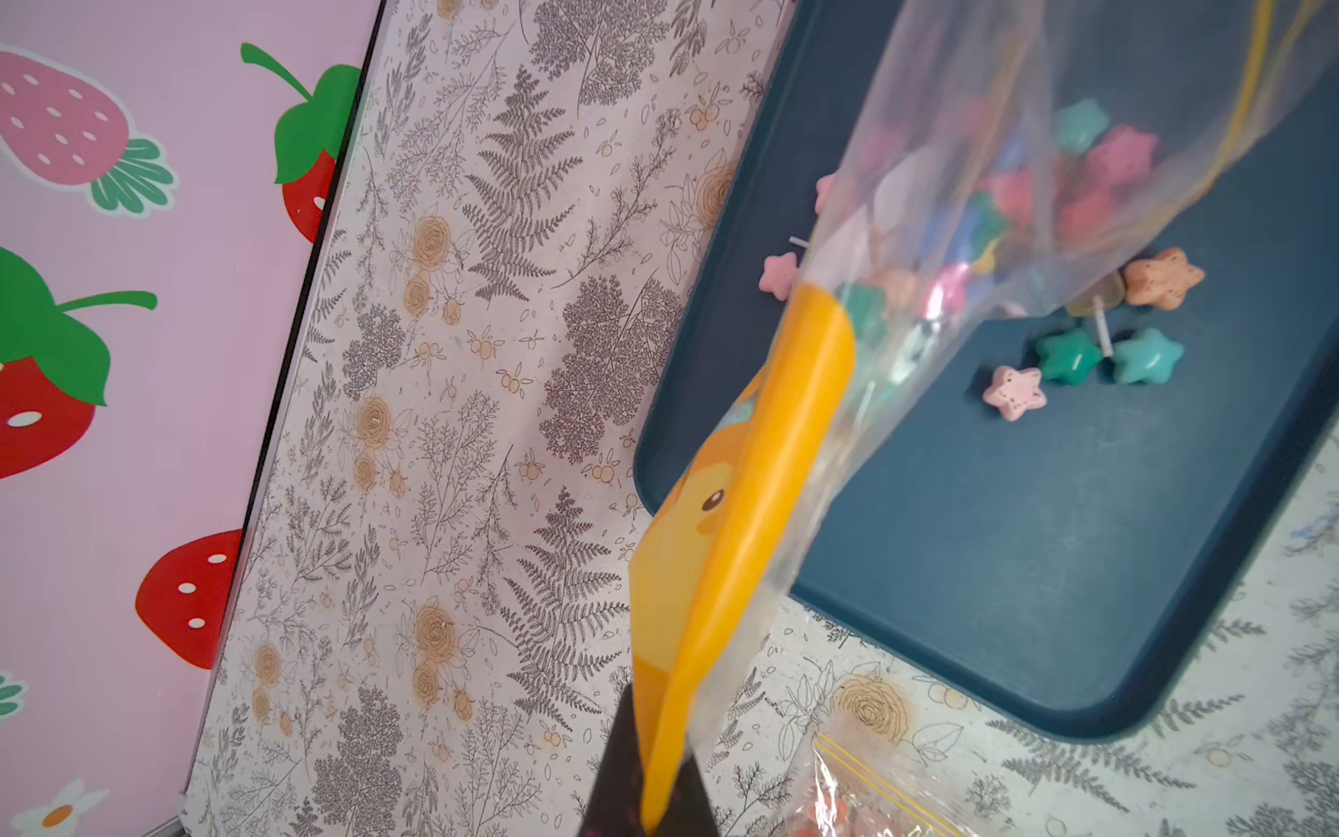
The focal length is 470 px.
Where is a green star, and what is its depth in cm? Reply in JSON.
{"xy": [1071, 353], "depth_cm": 21.3}
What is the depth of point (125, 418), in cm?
37.9
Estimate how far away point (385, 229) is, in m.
0.389
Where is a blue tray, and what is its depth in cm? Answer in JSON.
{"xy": [1034, 553], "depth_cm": 22.5}
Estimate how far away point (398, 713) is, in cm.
38.8
